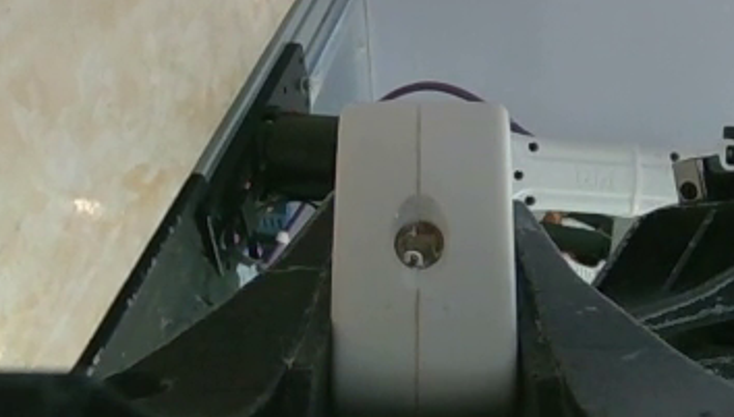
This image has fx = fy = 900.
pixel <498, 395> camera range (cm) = 9.9
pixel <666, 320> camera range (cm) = 22.7
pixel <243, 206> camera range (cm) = 60.8
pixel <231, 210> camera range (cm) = 59.4
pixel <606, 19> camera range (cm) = 85.0
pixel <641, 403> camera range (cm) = 6.9
